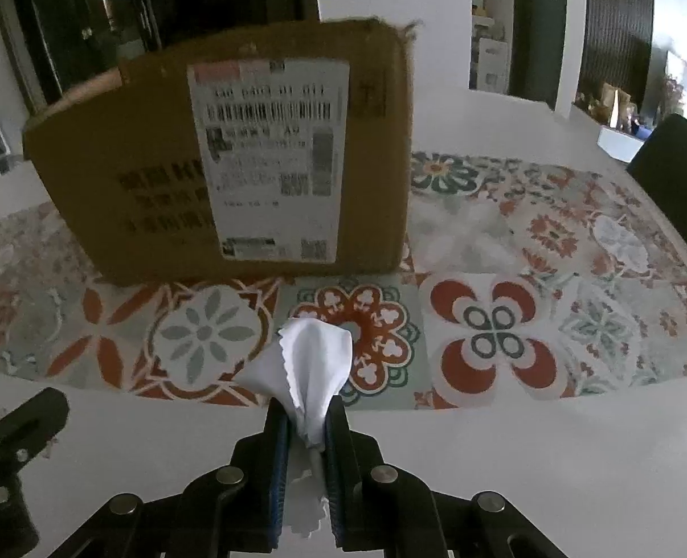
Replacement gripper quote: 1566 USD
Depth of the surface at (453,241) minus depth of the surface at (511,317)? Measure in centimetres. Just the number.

5.1

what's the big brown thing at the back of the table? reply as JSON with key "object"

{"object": "cardboard box"}

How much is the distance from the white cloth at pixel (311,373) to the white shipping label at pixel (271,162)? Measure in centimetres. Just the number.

11.5

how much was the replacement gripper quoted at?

The replacement gripper was quoted at 1566 USD.

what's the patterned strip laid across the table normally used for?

decorating and protecting the table

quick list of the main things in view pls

box, label, cloth, gripper, patterned runner, table

